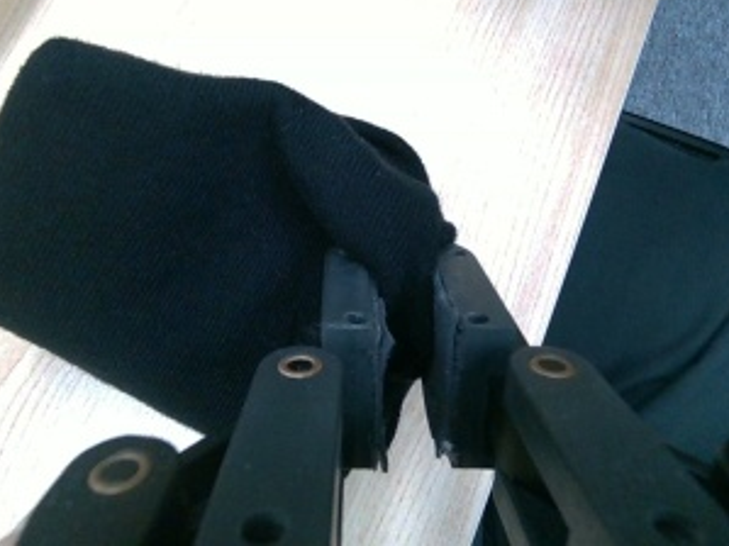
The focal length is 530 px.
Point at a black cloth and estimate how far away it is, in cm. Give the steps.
Position in the image: (154, 218)
Opposite edges: (141, 401), (281, 86)
Apparent size = √((281 - 141)² + (401 - 86)²) = 345 px
Real size ≈ 5.8 cm
Depth = focal length · real size / apparent size = 530 · 5.8 / 345 = 8.9 cm
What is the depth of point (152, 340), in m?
0.086
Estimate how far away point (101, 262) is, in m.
0.083
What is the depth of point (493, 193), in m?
0.142
